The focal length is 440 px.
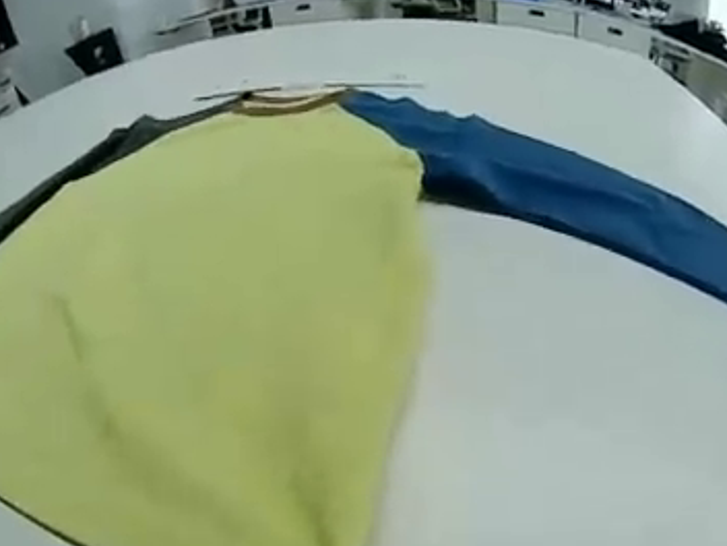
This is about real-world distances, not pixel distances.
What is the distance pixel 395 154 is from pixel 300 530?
24.9cm

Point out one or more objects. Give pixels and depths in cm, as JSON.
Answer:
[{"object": "blue sleeve", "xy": [622, 216], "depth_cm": 24.7}, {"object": "garment", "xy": [199, 309], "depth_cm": 20.2}]

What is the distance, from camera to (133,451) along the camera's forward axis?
0.142 m

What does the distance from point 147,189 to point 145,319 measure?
0.509 ft

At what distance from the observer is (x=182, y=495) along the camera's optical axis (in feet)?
0.419

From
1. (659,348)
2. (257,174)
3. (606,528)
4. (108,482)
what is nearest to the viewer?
(606,528)

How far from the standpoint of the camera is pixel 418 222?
0.803 ft

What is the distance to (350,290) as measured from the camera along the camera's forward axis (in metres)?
0.204

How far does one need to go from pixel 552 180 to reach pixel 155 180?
0.293 metres

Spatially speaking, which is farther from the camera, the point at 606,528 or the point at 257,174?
the point at 257,174

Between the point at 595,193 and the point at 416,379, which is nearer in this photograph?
the point at 416,379

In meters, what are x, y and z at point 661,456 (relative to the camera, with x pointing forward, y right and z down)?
(0.130, 0.119, 0.062)

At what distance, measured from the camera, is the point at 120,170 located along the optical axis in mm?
353

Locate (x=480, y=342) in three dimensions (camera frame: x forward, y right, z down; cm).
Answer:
(17.8, 4.9, 2.8)

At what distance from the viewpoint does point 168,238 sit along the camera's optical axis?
253 millimetres

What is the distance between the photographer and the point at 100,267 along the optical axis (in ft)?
0.793

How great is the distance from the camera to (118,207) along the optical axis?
0.296 metres

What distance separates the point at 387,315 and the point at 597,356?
0.096 meters
